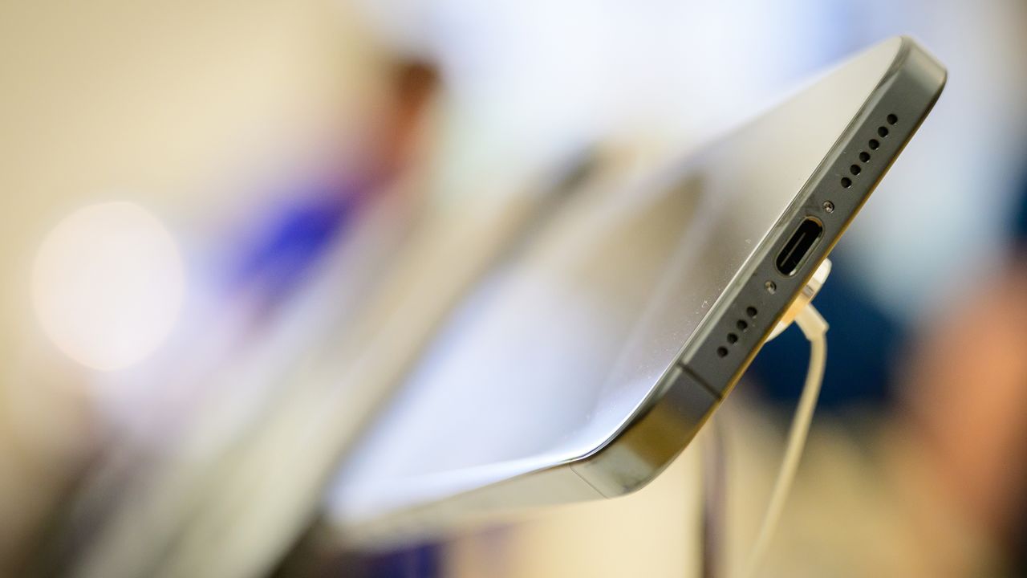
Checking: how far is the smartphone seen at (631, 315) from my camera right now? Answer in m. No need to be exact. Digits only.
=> 0.16
